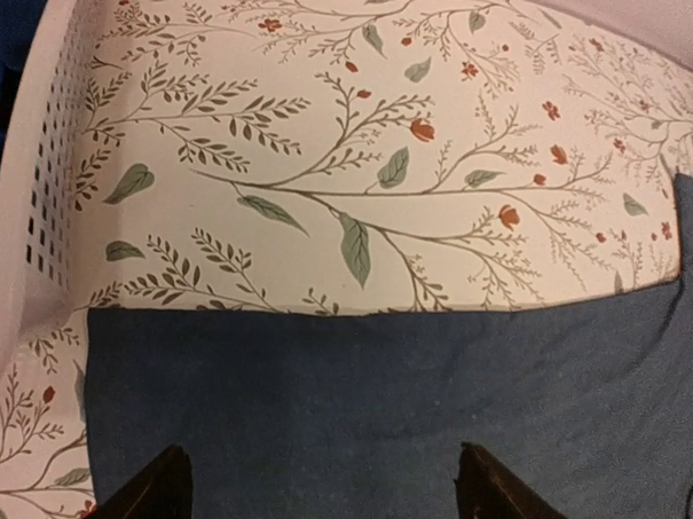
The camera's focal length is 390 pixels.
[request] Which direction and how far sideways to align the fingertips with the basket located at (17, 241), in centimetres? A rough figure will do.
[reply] 10 cm left
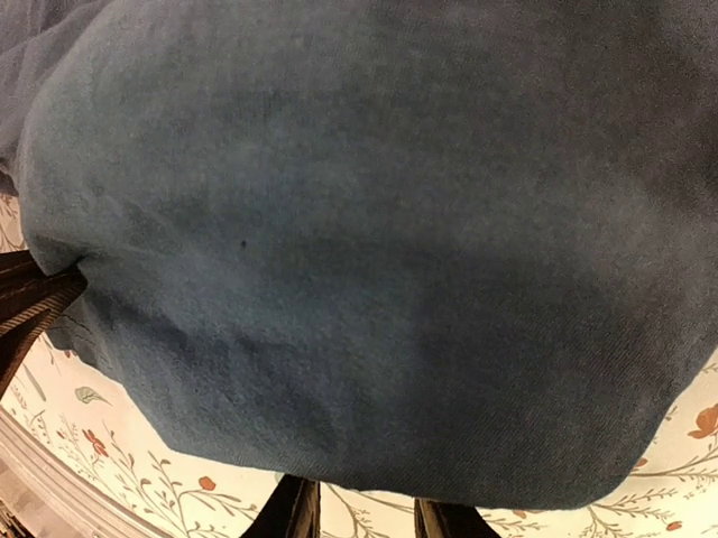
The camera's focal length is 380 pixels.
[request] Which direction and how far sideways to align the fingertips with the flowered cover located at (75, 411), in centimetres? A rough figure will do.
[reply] 15 cm left
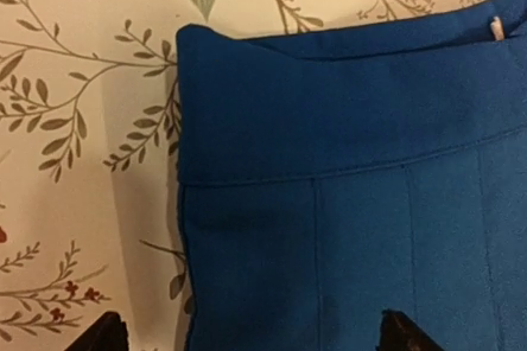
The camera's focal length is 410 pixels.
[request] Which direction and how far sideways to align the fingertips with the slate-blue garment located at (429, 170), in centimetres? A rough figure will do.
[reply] 7 cm right
